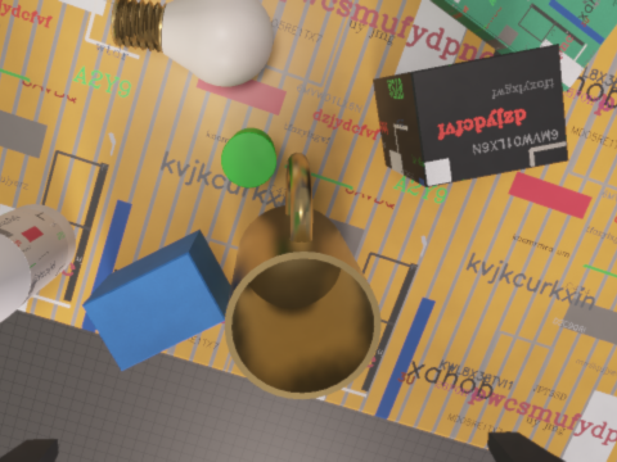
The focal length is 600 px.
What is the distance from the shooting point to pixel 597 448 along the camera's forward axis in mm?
412

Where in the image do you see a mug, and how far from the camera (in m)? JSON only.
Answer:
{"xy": [300, 302], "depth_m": 0.371}

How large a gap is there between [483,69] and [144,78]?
18.8 cm

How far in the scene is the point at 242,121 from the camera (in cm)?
34.9

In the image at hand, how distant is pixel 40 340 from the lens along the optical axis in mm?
1004

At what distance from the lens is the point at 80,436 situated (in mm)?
1047

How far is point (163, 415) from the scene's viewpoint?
1049mm

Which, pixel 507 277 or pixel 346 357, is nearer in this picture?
pixel 346 357

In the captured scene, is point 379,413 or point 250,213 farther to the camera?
point 379,413

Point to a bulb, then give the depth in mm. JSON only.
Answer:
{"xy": [199, 35], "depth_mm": 292}

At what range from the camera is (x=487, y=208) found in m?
0.37

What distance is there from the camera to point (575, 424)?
0.41 m

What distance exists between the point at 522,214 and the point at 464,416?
138mm

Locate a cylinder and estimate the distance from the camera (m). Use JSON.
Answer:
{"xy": [248, 158], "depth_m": 0.302}

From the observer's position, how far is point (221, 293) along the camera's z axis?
33.5cm

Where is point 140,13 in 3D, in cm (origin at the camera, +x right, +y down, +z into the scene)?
(-8.5, -11.1, 30.1)

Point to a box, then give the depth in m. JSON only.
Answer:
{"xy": [474, 117], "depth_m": 0.264}

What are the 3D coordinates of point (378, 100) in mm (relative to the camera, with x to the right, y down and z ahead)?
(40, -74, 343)

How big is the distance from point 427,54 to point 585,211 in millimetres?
138

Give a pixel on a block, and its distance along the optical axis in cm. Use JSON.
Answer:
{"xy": [160, 300], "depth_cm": 30.9}

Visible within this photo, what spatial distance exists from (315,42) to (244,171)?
0.09 m
